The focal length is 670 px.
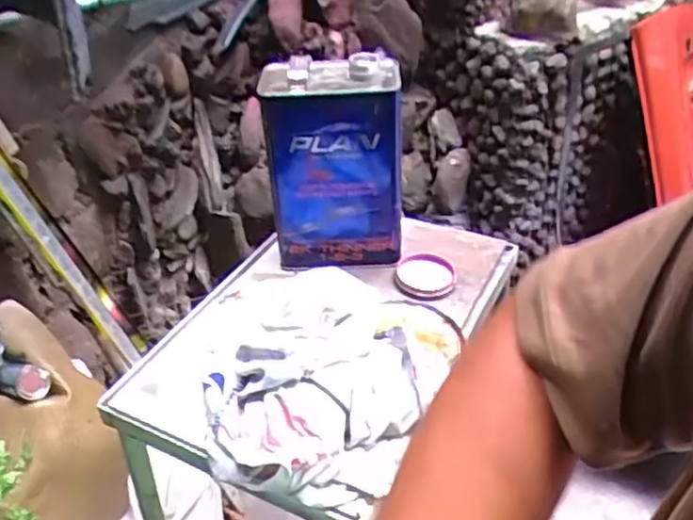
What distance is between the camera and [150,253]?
1774 mm

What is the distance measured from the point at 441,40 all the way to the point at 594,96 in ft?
1.300

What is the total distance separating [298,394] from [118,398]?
227 millimetres

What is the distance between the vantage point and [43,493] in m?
1.039

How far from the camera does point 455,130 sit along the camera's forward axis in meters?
1.787

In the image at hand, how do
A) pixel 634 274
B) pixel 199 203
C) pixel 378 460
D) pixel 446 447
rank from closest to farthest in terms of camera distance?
pixel 634 274 < pixel 446 447 < pixel 378 460 < pixel 199 203

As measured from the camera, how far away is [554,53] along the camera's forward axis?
1.466 m

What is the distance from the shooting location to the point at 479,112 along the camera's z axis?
5.674ft

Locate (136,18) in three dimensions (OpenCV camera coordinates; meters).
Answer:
(-0.483, -0.557, 1.555)

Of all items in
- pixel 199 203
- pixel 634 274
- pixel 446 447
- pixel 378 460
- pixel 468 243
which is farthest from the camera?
pixel 199 203

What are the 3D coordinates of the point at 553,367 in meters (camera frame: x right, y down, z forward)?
(0.103, 0.054, 0.335)

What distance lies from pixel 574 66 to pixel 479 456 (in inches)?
54.52

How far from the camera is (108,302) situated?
144.6cm

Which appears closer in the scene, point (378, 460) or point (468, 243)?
point (378, 460)

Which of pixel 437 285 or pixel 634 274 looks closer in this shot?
pixel 634 274

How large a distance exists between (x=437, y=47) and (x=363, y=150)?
1009 mm

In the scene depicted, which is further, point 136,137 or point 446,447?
point 136,137

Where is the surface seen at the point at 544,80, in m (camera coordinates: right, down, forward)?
(0.446, -0.404, 1.518)

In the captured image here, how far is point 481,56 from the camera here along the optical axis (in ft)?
5.134

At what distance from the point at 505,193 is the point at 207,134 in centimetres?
82.4

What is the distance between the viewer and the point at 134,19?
1.554m

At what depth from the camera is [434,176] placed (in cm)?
188.1

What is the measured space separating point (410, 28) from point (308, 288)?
108.3 centimetres
